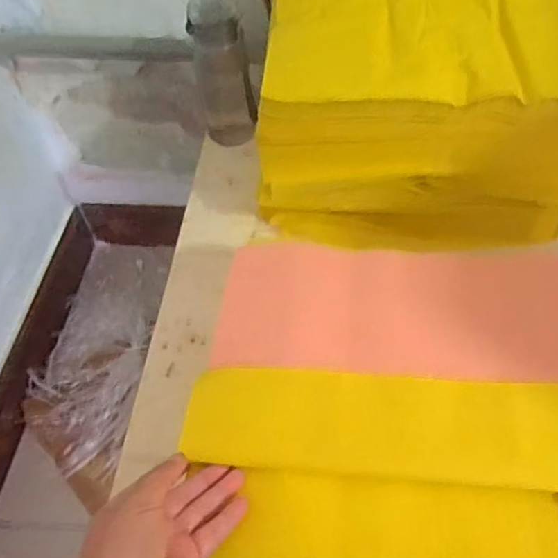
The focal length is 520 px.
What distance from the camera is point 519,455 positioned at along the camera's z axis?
376 mm

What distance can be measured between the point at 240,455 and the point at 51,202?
0.825 meters

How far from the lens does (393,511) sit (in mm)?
375

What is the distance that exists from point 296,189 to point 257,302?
0.157m

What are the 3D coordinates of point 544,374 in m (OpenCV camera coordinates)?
(0.218, 0.079, 0.414)

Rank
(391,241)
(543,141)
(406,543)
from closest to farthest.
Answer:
(406,543)
(543,141)
(391,241)

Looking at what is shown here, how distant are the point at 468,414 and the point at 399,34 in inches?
15.02

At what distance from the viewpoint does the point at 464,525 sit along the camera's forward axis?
0.366 meters

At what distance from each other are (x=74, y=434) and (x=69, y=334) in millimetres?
218

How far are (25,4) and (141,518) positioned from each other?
32.50 inches

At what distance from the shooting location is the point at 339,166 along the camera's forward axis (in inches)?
22.05

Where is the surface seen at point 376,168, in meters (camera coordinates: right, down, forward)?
(0.105, -0.118, 0.559)

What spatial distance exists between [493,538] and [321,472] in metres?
0.131

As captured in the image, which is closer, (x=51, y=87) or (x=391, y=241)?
(x=391, y=241)

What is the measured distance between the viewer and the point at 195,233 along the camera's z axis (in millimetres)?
670

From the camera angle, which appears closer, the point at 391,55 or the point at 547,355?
the point at 547,355

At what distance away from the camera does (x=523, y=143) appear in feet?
1.697

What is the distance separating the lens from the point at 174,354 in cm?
56.2

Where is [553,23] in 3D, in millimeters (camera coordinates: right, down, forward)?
(280, -259, 525)

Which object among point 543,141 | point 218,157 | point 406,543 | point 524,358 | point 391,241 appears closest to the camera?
point 406,543

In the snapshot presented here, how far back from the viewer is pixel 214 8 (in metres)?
0.665

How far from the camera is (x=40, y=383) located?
3.239 feet

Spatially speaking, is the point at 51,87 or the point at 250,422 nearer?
the point at 250,422
